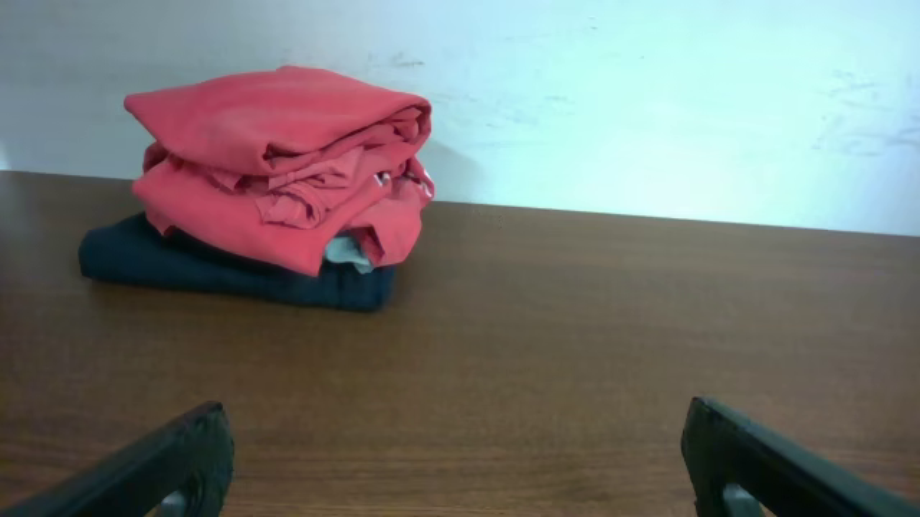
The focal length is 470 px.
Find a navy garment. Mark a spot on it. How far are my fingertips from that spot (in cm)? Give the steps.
Where the fingertips would meet: pixel (455, 424), depth ≈ 9.5 cm
Navy garment: pixel (230, 266), depth ≈ 39.0 cm
Ahead = object depth - fingertip depth = 39.0 - 9.5 = 29.5 cm
Right of the fingertips ≈ -19.2 cm
Down from the fingertips ≈ -2.8 cm
Straight-line distance = sqrt(ahead^2 + right^2 + down^2) = sqrt(29.5^2 + (-19.2)^2 + (-2.8)^2) = 35.3 cm
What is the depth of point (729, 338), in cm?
42.1
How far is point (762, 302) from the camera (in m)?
0.48
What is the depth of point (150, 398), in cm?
30.4
